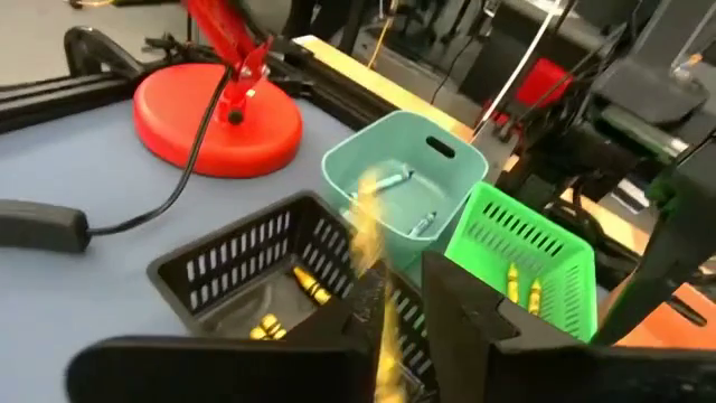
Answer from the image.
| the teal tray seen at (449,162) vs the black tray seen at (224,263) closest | the black tray |
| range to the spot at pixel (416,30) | 3.263 m |
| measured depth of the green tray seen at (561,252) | 0.315 m |
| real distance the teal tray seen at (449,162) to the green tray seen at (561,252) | 0.129 m |
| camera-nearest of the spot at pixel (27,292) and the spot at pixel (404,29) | the spot at pixel (27,292) |
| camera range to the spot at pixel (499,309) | 0.068 m |
